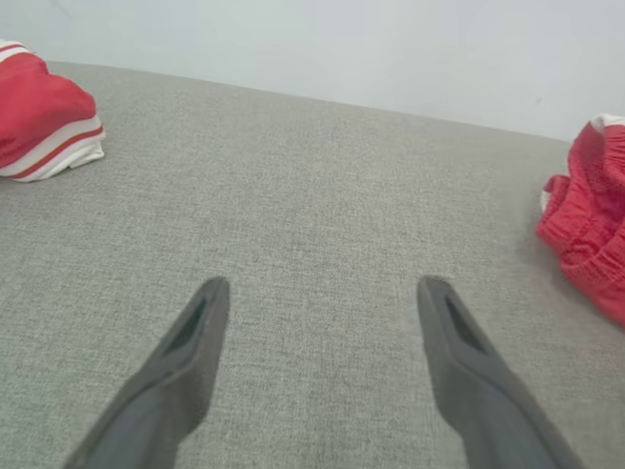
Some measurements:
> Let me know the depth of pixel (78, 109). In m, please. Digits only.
0.261
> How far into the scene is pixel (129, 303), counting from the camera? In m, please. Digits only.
0.204
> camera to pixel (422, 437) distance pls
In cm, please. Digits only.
17.2
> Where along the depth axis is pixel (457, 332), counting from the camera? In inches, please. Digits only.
3.5
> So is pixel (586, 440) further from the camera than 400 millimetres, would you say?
nope
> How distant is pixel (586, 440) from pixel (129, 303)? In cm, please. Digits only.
20.4
